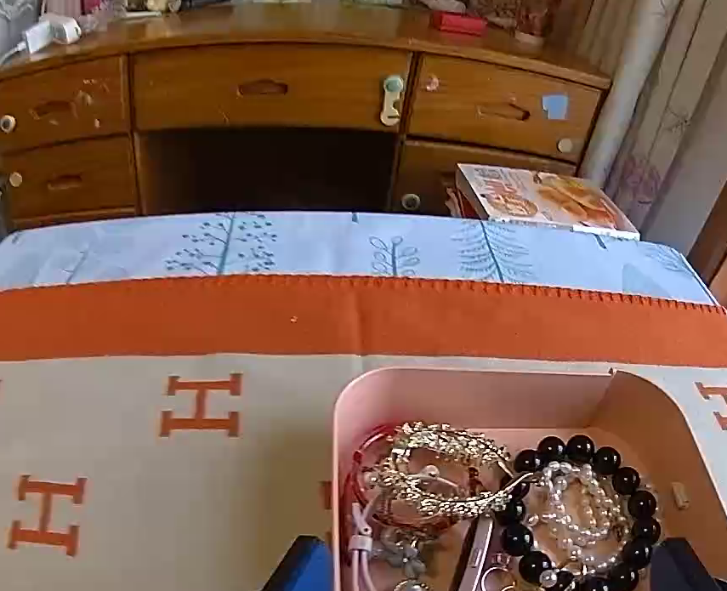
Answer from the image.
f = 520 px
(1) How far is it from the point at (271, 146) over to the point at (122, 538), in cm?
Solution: 88.1
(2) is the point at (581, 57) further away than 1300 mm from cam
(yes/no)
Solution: no
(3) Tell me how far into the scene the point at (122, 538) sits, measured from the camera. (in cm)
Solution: 19.6
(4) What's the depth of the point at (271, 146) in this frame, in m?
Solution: 0.984
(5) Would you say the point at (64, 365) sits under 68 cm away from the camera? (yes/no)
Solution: yes
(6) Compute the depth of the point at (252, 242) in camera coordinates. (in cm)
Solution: 38.0
